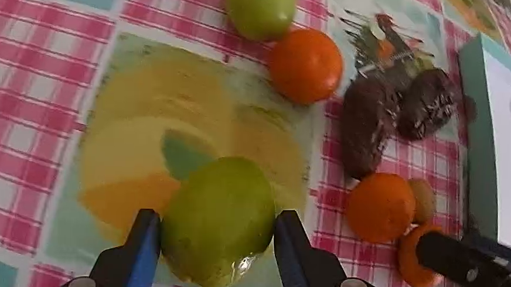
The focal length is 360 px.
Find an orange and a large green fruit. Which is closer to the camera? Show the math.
Orange: pixel (306, 64), depth ≈ 16.3 cm
Large green fruit: pixel (218, 219), depth ≈ 10.2 cm
Depths: 10.2 < 16.3
Answer: large green fruit
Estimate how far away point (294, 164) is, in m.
0.173
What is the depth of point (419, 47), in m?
0.240
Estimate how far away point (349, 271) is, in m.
0.161
